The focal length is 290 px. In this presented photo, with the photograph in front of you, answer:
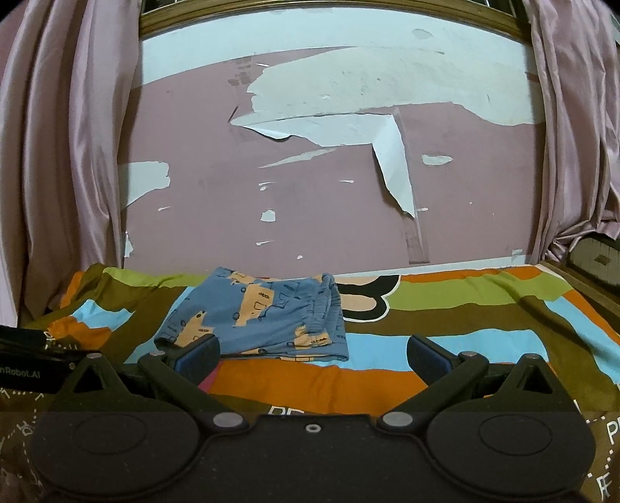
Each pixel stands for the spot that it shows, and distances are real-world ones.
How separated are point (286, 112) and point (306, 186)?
0.145 m

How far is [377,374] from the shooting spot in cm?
28.7

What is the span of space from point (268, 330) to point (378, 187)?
340 mm

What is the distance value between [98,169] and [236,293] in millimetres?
395

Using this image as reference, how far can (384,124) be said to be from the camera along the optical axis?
0.480 meters

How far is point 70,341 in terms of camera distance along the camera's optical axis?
0.950 feet

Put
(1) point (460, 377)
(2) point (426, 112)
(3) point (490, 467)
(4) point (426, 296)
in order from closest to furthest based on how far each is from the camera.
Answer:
(3) point (490, 467) → (1) point (460, 377) → (4) point (426, 296) → (2) point (426, 112)

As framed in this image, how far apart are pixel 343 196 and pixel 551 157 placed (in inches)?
18.35

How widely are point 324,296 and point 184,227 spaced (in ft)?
1.140

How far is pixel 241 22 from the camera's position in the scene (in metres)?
0.411

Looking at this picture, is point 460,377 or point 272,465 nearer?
point 272,465

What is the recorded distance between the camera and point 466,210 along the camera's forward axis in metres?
0.533

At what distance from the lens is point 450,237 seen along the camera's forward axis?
1.806 feet

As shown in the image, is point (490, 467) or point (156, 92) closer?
point (490, 467)

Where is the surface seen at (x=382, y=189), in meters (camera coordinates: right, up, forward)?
(0.129, 0.144, 0.521)

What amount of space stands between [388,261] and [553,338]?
351 millimetres

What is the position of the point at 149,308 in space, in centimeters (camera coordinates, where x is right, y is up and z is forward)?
(-26.8, -6.9, 42.0)

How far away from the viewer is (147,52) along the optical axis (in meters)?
0.414

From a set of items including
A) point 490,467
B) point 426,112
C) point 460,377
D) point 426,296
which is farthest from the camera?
point 426,112

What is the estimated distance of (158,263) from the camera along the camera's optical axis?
22.20 inches

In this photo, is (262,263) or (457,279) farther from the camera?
(262,263)

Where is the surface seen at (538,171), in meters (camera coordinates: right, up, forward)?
(0.523, 0.220, 0.499)

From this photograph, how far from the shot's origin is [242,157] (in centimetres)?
50.1
